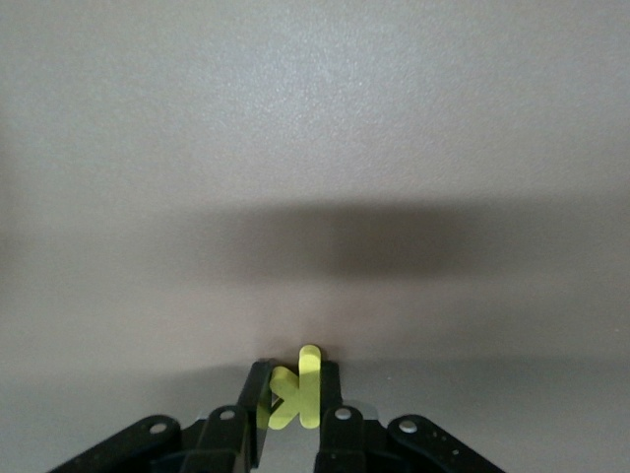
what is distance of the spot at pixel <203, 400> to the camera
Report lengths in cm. 16.4
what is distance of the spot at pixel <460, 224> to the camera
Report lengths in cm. 14.0
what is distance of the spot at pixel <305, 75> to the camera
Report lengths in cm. 13.3
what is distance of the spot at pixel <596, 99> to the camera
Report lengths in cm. 12.8
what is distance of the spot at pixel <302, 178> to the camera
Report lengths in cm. 14.1
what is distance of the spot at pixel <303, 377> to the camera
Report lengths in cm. 14.8
